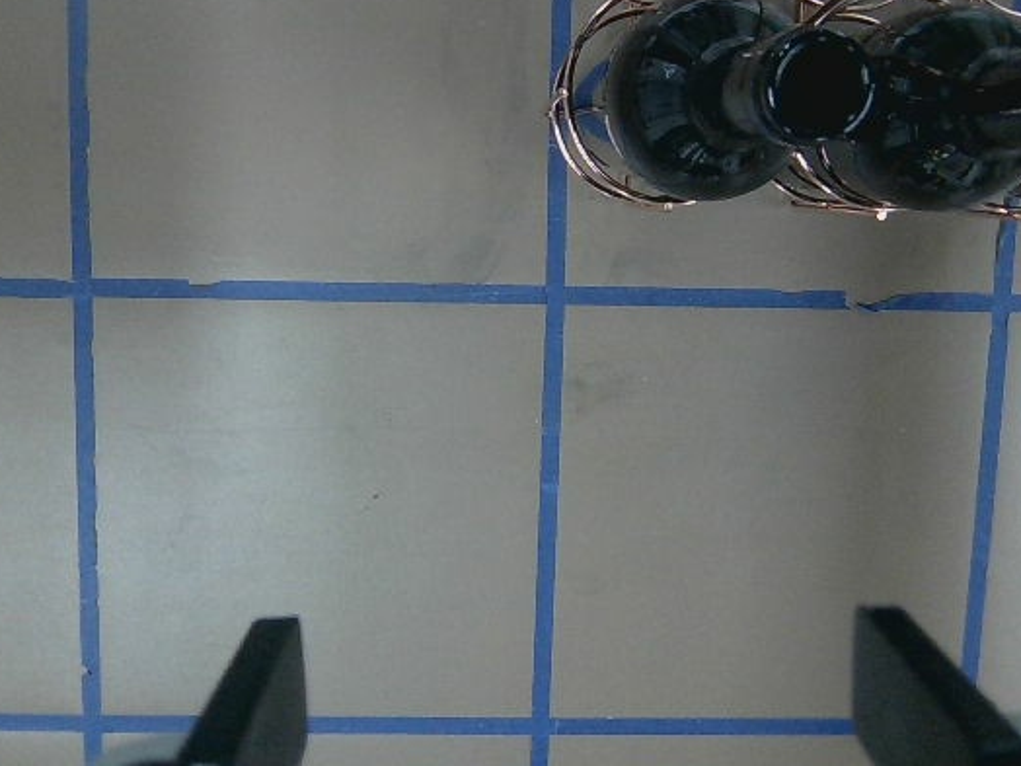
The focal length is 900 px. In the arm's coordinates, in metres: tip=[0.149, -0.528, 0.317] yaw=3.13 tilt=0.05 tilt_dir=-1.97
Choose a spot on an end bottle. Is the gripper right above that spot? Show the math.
End bottle: at (706, 94)
Going straight down, the gripper lands at: (519, 380)
Error right in the image ≈ 0.052 m
Error up in the image ≈ 0.114 m
Image right, in the arm's axes = (cos(yaw), sin(yaw)) = (cos(3.13), sin(3.13)) = (-1.000, 0.012)
Image up, in the arm's axes = (-sin(yaw), cos(yaw)) = (-0.012, -1.000)
Move = error right × image right + error up × image up = 0.052 × (-1.000, 0.012) + 0.114 × (-0.012, -1.000) = (-0.053, -0.113) m
Goal = tip + move = (0.149, -0.528) + (-0.053, -0.113) = (0.096, -0.641) m
Length of the move = √((-0.053)² + (-0.113)²) = 0.125 m
Lined up (within 0.02 m)? 0.125 ≥ 0.02, so no
